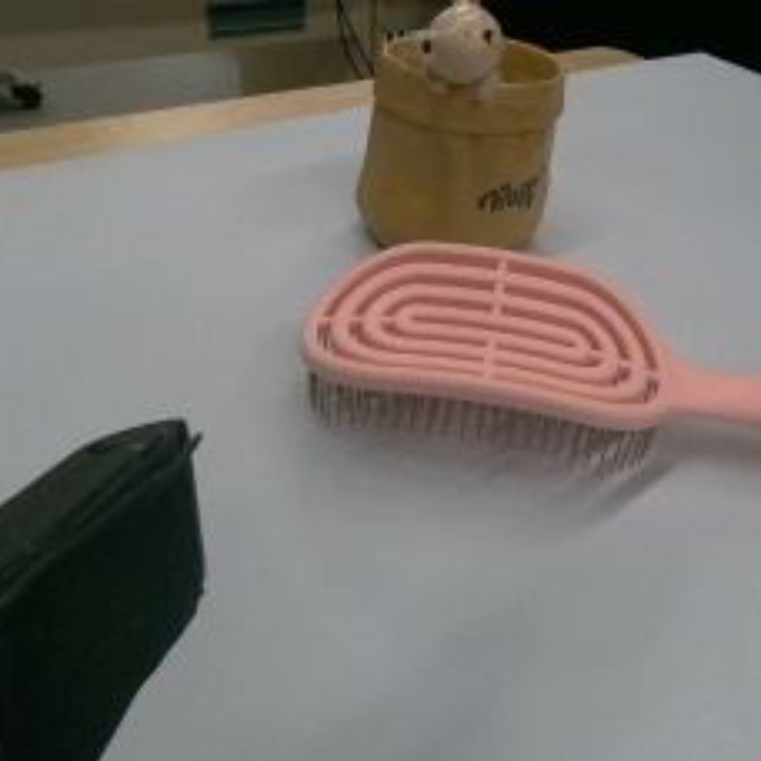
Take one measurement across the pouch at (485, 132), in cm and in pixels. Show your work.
Physical size ≈ 7.5 cm
Edge pixels: (372, 114), (553, 143)
Apparent size = √((553 − 372)² + (143 − 114)²) = 183 px
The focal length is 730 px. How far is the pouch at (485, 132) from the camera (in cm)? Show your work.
Distance from the camera = focal length × physical size ÷ apparent size = 730 × 7.5 ÷ 183 = 29.9 cm
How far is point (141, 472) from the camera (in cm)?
7.6
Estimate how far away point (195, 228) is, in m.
0.32
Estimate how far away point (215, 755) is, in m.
0.15
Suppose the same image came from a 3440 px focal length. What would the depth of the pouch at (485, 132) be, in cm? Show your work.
Distance from the camera = focal length × physical size ÷ apparent size = 3440 × 7.5 ÷ 183 = 141.0 cm
